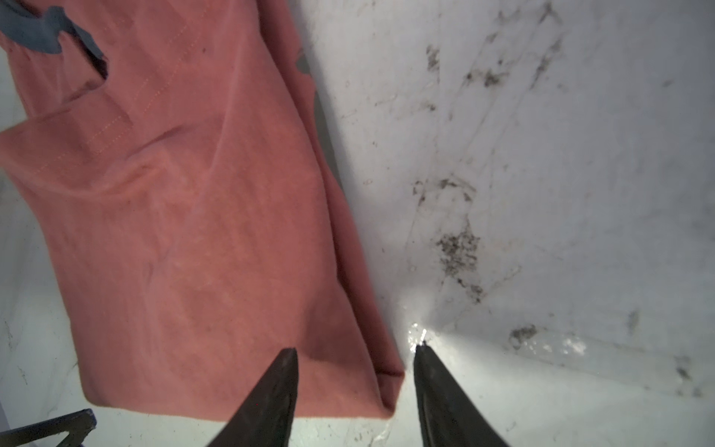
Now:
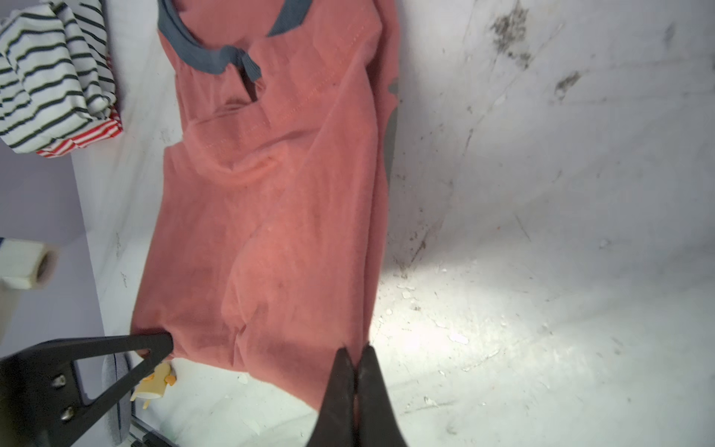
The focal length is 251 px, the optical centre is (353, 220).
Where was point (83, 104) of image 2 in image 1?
out of view
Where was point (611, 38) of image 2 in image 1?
[583, 298]
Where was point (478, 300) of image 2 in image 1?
out of view
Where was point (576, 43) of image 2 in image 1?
[543, 289]
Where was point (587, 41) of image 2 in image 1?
[556, 292]
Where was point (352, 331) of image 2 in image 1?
moved
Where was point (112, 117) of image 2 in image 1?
out of view
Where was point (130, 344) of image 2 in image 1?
moved
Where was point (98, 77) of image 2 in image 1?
out of view
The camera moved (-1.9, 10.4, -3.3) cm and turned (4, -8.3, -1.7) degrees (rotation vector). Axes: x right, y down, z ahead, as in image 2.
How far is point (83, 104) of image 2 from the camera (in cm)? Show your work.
Same point in image 1: out of view, so can't triangulate
Depth by eye ≈ 31.0 cm
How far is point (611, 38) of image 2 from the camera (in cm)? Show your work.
Same point in image 1: (583, 298)
Lens distortion: small, but non-square pixels can throw off triangulation
Depth by eye ≈ 10.5 cm
